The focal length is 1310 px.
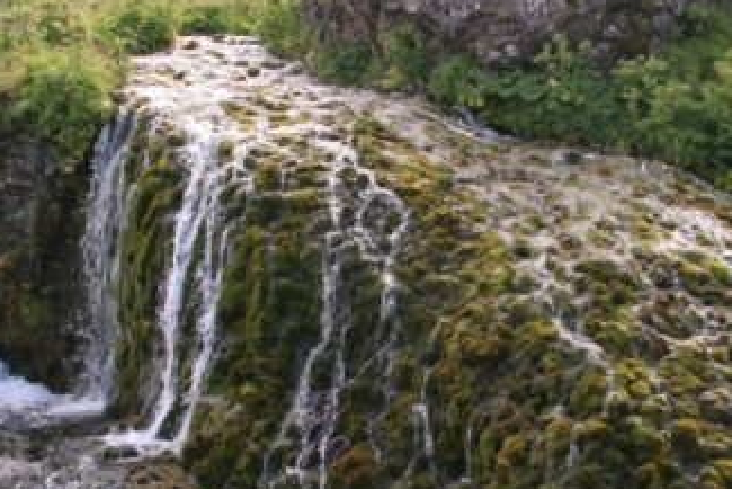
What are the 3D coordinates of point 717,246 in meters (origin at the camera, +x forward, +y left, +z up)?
(17.30, -4.71, -0.02)

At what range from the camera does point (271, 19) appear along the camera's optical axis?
84.3ft

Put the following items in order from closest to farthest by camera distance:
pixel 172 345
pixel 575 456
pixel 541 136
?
pixel 575 456
pixel 172 345
pixel 541 136

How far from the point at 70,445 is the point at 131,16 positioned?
11.0 meters

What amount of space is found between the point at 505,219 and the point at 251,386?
4099 millimetres

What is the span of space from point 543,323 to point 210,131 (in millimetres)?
6446

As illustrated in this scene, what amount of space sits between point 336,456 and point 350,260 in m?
2.68

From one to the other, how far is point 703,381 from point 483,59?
8.92 m

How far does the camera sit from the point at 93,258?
1969 centimetres

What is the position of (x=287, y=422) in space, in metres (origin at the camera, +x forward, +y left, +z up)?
(15.67, 0.94, -2.14)

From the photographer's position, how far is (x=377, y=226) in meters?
17.1

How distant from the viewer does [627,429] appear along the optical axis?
14.0 m

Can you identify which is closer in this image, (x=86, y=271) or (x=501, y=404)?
(x=501, y=404)

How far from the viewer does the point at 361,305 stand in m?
16.2

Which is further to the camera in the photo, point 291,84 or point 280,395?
point 291,84

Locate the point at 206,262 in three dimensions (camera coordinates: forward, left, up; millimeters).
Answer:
(17559, 2108, -253)

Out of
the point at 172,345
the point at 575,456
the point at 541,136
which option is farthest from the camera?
the point at 541,136

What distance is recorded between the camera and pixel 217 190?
58.9ft

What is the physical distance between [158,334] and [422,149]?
4760mm

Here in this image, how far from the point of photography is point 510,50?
22067 millimetres

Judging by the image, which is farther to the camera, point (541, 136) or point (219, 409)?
point (541, 136)

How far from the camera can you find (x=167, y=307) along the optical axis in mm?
17762

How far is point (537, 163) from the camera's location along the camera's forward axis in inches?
782
